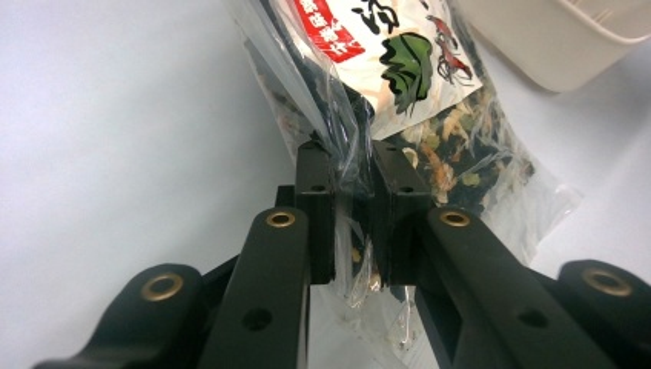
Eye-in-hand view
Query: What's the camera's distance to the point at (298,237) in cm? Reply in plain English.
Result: Estimated at 7 centimetres.
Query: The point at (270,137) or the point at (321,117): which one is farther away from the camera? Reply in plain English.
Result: The point at (270,137) lies farther out.
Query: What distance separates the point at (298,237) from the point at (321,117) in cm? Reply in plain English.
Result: It comes to 5 centimetres.
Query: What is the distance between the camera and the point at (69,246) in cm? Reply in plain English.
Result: Close to 12 centimetres.
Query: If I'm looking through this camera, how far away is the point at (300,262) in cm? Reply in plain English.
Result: I'd estimate 6 centimetres.
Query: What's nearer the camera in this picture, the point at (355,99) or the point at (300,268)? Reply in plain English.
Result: Going with the point at (300,268).
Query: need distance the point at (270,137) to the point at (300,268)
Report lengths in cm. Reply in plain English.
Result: approx 11 centimetres
